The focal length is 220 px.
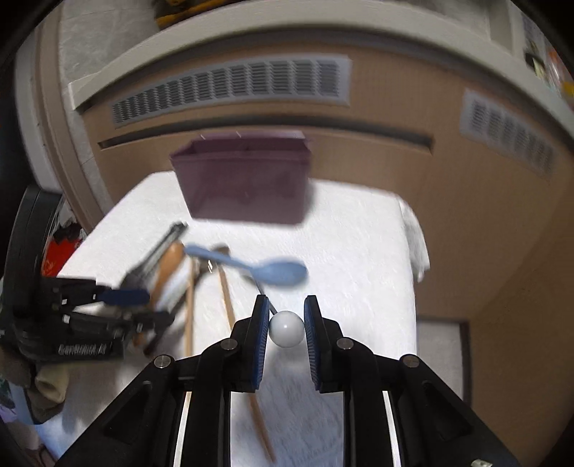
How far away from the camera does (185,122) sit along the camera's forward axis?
37.2cm

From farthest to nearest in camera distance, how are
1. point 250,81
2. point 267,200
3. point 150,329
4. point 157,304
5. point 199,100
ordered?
point 199,100
point 250,81
point 267,200
point 157,304
point 150,329

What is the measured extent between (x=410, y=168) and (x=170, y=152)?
0.50m

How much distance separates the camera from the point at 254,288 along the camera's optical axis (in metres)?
0.23

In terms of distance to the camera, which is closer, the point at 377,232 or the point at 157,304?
the point at 157,304

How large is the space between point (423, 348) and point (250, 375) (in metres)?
0.82

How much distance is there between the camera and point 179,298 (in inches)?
8.72

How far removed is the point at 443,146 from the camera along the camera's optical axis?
0.27 m

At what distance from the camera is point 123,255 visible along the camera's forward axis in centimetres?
26.9

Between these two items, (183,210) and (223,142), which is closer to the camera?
(223,142)

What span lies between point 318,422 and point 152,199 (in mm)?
441

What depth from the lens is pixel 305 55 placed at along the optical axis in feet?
0.79

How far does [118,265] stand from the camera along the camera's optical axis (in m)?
0.26

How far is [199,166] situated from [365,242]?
232 mm

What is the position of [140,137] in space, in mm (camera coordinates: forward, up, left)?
(420, 266, 366)

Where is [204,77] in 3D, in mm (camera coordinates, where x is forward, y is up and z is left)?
(294, 297, 147)

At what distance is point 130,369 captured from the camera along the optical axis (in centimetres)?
15.8

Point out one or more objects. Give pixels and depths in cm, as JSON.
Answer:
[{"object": "holder", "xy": [244, 179], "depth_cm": 24.8}, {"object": "blue spoon", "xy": [276, 271], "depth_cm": 23.2}]
